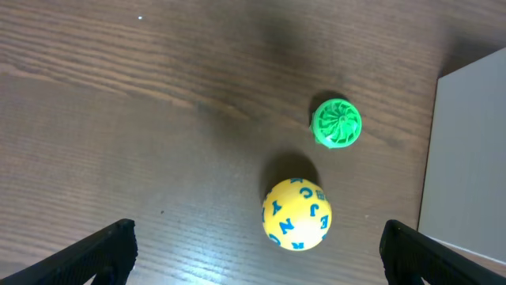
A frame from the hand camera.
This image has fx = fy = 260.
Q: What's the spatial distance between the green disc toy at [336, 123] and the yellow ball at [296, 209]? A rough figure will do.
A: 102 mm
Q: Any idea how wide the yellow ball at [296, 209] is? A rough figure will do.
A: 60 mm
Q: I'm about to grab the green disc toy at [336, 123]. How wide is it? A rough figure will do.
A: 52 mm
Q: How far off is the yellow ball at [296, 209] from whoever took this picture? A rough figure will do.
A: 219 mm
